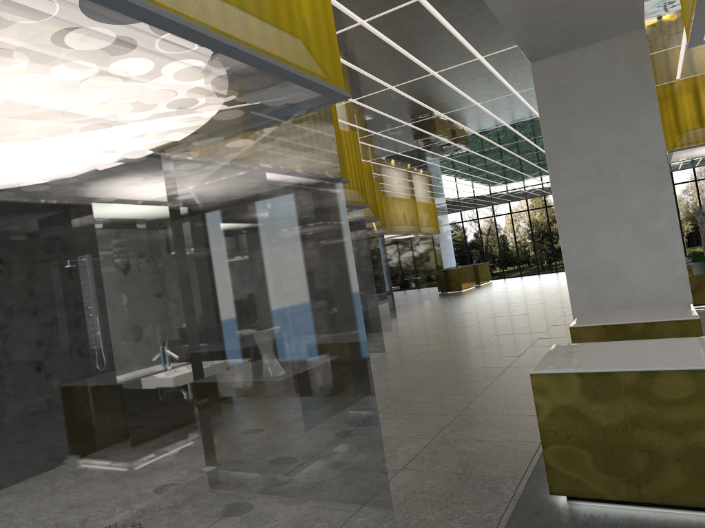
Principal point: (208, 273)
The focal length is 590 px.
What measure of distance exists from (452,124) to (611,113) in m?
6.96

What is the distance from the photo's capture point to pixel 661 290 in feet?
30.5

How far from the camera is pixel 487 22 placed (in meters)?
9.47

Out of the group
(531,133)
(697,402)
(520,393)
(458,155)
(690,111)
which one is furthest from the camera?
(458,155)

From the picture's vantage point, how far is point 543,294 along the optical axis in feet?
86.7

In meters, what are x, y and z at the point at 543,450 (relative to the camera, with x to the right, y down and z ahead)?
(2.85, 1.52, 5.02)

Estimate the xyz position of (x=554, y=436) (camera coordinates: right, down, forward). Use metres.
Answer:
(2.91, 1.38, 4.96)

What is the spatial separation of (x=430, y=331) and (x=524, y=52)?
422 inches

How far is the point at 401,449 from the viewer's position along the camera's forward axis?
280 inches

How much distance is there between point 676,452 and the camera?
4476 millimetres

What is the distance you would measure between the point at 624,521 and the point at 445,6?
7152mm

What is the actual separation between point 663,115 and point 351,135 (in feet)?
26.7

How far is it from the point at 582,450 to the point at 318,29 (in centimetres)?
423

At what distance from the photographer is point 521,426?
7.37 metres

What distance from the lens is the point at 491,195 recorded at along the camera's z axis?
38473 mm

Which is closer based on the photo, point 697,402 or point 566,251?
point 697,402

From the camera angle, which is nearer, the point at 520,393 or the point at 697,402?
the point at 697,402

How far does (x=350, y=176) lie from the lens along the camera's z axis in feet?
48.9

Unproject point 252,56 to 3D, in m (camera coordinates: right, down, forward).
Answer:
(0.31, -1.56, 4.23)

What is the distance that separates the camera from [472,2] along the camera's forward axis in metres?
8.64

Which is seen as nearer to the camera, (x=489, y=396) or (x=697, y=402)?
(x=697, y=402)

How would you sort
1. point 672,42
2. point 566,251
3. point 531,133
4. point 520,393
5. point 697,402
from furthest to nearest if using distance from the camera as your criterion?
1. point 531,133
2. point 672,42
3. point 566,251
4. point 520,393
5. point 697,402

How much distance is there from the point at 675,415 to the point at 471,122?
13588 mm
